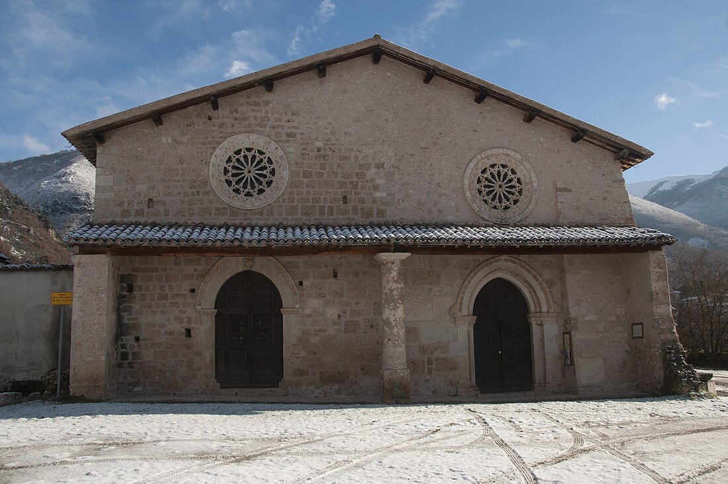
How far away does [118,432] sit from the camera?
7.06 meters

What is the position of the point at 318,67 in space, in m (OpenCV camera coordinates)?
(-0.94, -3.54, 11.66)

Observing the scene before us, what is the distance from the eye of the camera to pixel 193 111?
37.2 ft

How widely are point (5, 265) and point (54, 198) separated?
3059cm

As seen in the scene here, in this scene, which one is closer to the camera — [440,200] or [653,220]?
[440,200]

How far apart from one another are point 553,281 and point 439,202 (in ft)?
9.42

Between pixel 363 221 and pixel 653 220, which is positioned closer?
pixel 363 221

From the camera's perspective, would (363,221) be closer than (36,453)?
No

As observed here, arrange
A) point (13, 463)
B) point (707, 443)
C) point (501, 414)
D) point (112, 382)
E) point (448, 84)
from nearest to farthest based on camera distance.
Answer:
1. point (13, 463)
2. point (707, 443)
3. point (501, 414)
4. point (112, 382)
5. point (448, 84)

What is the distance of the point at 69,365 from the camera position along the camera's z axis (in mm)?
10672

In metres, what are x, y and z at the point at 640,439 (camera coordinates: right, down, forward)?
(3.42, 2.45, 7.10)

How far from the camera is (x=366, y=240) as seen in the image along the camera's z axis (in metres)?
10.0

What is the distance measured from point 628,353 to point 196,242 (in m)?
8.71

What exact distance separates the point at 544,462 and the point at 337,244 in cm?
511

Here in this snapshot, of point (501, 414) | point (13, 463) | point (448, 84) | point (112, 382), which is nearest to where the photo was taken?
point (13, 463)

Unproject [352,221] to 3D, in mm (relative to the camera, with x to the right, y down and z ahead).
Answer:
(-231, -410, 11445)

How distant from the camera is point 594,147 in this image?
12.5 metres

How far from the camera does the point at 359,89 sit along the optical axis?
11.9 metres

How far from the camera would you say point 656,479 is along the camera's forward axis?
5.54 m

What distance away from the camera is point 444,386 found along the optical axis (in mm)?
11172

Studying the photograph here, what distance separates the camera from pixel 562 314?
11734 millimetres

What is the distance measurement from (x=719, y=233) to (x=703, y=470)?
53.1 meters

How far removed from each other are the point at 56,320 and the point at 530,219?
9.53 meters
